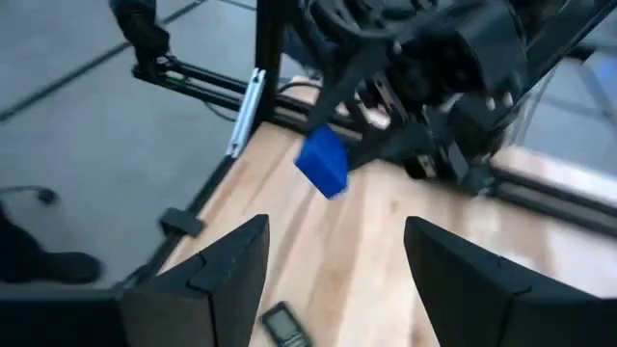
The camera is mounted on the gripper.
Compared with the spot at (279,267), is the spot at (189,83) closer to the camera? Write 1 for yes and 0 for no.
0
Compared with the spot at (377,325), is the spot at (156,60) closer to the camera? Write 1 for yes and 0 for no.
0
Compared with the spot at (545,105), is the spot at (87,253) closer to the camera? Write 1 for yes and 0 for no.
1
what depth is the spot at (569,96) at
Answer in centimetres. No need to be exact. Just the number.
284
